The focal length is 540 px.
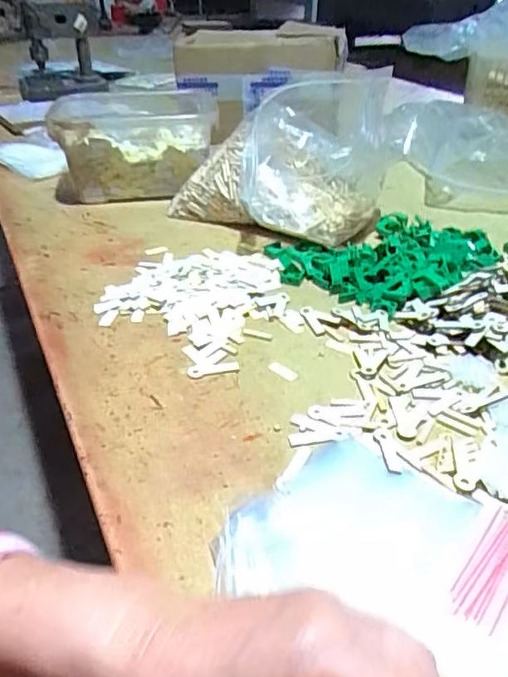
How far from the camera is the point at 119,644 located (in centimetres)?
20.5

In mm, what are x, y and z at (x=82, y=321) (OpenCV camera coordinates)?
(-174, -17, 545)

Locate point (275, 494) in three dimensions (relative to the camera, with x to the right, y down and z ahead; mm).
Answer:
(15, 108, 370)

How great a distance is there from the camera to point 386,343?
0.515 meters

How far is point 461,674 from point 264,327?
33.9 centimetres

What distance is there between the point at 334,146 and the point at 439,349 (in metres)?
0.388

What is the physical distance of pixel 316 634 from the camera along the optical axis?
7.28 inches

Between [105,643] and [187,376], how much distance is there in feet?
0.934

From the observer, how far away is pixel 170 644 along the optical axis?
0.199 meters

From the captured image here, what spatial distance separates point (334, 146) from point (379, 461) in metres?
0.515

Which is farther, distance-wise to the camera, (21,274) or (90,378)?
(21,274)

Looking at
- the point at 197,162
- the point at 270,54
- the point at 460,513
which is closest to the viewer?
the point at 460,513

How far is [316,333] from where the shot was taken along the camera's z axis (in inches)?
21.06

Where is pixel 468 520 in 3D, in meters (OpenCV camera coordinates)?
(0.138, 0.117, 0.347)

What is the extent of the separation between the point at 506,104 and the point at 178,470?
2.990ft

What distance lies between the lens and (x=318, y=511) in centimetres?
35.4

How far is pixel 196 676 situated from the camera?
0.619 feet

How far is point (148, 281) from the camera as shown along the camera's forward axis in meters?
0.600

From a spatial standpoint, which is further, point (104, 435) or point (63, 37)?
point (63, 37)

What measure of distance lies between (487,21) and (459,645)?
1.116 m

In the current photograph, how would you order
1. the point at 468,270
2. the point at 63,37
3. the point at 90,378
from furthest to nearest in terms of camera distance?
the point at 63,37 > the point at 468,270 > the point at 90,378

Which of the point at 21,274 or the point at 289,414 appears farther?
the point at 21,274

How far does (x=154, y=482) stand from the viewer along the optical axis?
382 mm
